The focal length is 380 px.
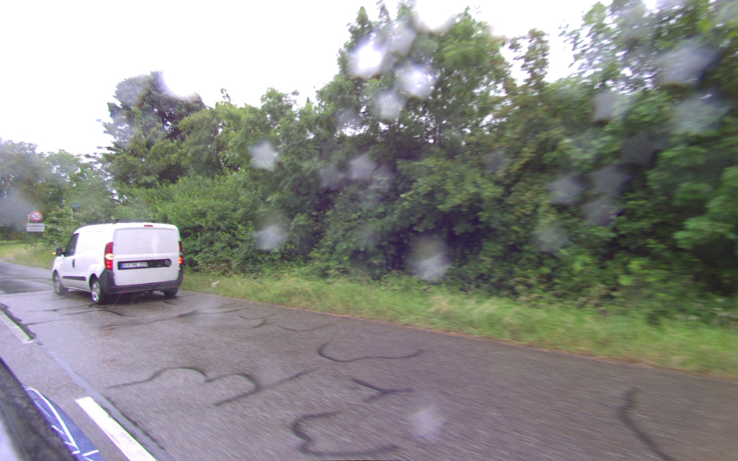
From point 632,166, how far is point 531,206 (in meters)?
2.06

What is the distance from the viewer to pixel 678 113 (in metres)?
5.92

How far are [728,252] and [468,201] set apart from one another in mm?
4374

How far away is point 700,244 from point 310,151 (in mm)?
8226

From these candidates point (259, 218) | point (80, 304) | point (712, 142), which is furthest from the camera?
point (259, 218)

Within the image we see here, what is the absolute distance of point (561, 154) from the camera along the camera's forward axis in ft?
23.4

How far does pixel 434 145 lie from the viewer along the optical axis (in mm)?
9245

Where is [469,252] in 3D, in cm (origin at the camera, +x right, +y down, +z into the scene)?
(255, 54, 916)

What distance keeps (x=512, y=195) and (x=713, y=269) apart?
352cm

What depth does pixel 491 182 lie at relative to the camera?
22.6 ft

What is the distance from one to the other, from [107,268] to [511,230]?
8392 millimetres

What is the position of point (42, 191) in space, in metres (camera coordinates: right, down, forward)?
(-37.39, -4.22, 44.70)

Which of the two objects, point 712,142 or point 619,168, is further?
point 619,168

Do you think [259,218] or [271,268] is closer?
[271,268]

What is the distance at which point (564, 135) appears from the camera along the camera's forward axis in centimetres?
662

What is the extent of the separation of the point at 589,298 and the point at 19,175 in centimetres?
6107

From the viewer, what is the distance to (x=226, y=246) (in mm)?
11068

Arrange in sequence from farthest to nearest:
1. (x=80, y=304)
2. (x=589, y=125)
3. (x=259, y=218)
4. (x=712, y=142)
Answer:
(x=259, y=218) → (x=80, y=304) → (x=589, y=125) → (x=712, y=142)

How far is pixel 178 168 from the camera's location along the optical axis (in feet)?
71.3

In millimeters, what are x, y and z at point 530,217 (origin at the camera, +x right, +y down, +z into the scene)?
(3154, -211, 7222)

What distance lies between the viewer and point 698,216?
5.64 metres

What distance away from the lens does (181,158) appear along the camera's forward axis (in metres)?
21.8

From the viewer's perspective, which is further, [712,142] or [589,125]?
[589,125]
